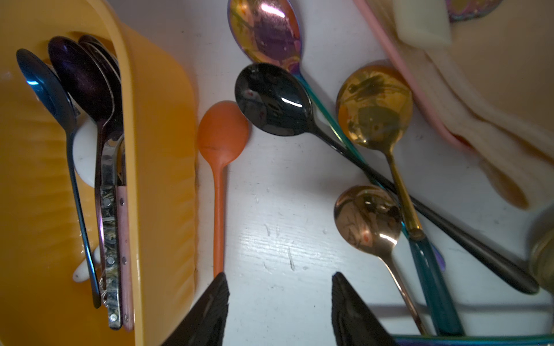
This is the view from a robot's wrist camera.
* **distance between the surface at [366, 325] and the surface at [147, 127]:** 12.4 cm
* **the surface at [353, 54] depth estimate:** 12.2 cm
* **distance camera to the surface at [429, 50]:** 10.7 cm
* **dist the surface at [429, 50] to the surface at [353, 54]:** 4.0 cm
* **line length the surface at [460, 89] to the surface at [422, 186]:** 5.4 cm
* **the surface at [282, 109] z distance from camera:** 11.9 cm
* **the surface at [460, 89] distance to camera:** 10.7 cm
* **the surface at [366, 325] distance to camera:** 6.5 cm
